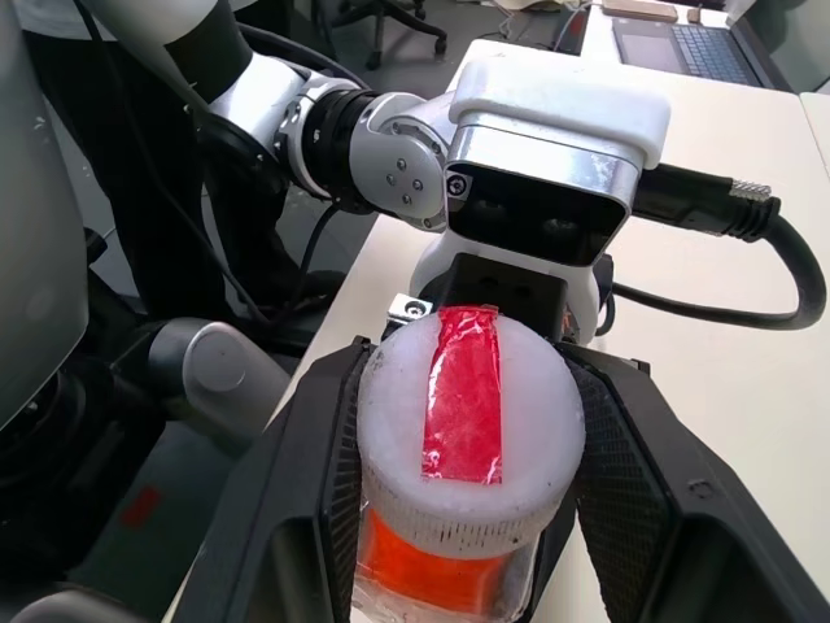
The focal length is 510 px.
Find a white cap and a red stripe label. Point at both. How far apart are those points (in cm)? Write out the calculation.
White cap: pixel (448, 518), depth ≈ 7.0 cm
Red stripe label: pixel (462, 428), depth ≈ 7.6 cm
Difference across the image ≈ 1.1 cm
Depth difference = 7.6 - 7.0 = 0.6 cm
Straight-line distance = sqrt(difference across the image^2 + depth difference^2) = sqrt(1.1^2 + 0.6^2) = 1.3 cm
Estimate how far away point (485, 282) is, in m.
0.140
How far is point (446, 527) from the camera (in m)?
0.072
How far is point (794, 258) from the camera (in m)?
0.123
